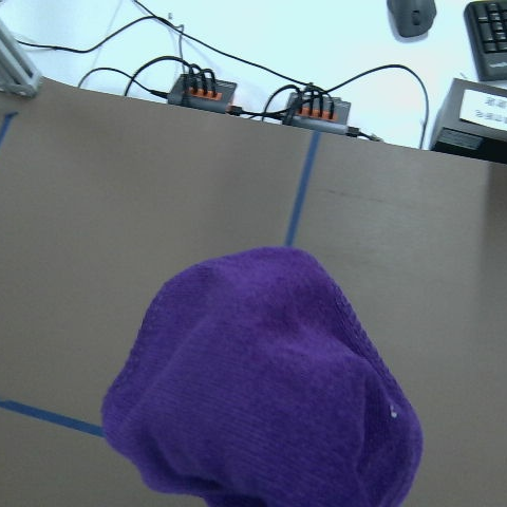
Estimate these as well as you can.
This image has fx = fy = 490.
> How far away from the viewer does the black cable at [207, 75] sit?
roughly 76.8cm
